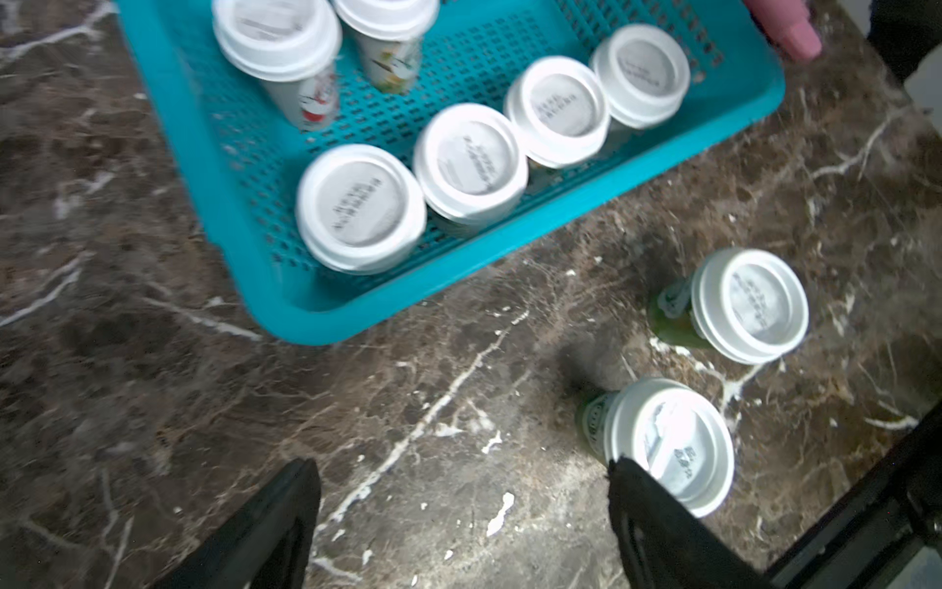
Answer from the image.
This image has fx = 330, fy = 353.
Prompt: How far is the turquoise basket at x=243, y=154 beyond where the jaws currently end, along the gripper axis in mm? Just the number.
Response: 138

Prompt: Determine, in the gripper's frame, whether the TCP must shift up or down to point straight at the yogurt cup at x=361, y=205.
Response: up

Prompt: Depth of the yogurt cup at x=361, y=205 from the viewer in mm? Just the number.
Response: 194

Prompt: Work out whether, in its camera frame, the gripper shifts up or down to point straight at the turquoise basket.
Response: up

